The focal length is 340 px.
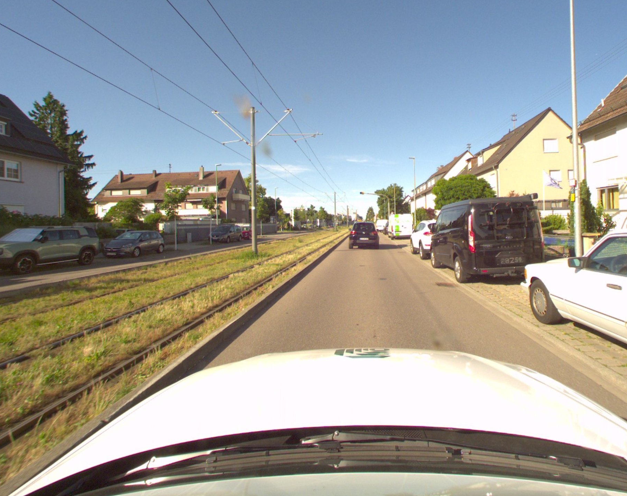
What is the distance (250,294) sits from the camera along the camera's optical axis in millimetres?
7932

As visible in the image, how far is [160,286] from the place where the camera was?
948 centimetres

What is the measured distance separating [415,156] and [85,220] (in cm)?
3306

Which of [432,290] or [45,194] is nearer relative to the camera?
[432,290]

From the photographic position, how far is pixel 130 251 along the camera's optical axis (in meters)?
20.5

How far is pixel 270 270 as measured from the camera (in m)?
11.6

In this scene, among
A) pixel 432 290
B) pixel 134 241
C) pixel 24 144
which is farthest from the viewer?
pixel 24 144

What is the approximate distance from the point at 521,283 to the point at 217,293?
627 cm

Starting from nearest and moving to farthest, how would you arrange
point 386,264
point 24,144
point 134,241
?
point 386,264, point 134,241, point 24,144

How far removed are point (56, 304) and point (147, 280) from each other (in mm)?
2978

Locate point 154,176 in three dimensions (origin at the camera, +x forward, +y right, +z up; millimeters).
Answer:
(67018, -29304, 13425)

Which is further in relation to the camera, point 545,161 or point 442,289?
point 545,161

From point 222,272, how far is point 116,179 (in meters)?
67.3

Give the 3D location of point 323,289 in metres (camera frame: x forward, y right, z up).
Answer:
(8.07, 0.30, -0.95)

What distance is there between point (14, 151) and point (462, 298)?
95.3 ft

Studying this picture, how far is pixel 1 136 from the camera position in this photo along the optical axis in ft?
79.1

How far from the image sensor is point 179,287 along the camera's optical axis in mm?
9364

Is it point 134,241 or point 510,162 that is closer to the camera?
point 134,241

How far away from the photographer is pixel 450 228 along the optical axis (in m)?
8.78

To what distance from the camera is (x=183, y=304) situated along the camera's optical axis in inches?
282

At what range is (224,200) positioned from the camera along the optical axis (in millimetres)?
60222

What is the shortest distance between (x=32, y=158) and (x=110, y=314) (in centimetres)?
2501

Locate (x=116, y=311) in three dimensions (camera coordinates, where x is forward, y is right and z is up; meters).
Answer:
(7.06, -3.66, -1.15)
